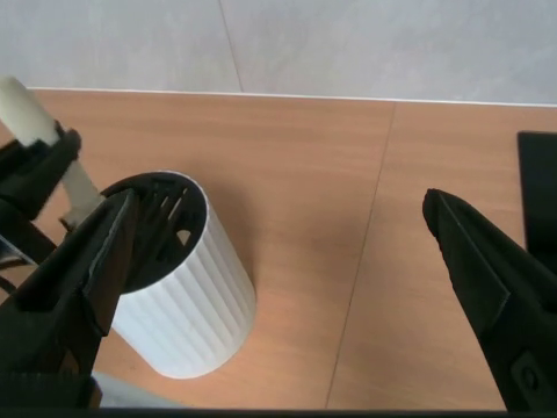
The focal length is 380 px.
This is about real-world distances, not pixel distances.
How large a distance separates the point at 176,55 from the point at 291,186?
1.357 feet

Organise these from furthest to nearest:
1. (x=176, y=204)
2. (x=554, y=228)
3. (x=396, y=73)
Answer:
(x=396, y=73) → (x=554, y=228) → (x=176, y=204)

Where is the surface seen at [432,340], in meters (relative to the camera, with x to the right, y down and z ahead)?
(0.175, 0.151, 0.444)

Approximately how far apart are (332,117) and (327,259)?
0.328 meters

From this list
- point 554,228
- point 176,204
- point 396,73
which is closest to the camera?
point 176,204

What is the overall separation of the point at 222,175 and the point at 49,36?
1.932 ft

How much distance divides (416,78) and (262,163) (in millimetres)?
320

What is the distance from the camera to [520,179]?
1.899ft

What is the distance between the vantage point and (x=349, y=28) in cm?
66.8

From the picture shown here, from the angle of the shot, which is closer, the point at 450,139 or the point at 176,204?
the point at 176,204

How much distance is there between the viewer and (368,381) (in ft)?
1.394

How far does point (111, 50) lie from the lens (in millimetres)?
844

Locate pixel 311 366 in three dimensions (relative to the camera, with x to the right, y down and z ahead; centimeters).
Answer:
(3.7, 18.3, 44.4)

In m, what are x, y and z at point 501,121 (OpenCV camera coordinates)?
(0.380, -0.150, 0.669)

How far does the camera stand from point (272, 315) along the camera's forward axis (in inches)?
19.38

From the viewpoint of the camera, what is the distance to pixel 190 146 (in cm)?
76.1

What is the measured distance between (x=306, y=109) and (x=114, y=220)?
713 mm

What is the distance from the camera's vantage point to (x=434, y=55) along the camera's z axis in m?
0.667

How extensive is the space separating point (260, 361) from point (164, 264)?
204 millimetres

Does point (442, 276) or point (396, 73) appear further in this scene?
point (396, 73)

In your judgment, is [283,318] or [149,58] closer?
[283,318]

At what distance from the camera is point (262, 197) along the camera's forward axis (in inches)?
24.92

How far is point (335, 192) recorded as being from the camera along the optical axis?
618mm
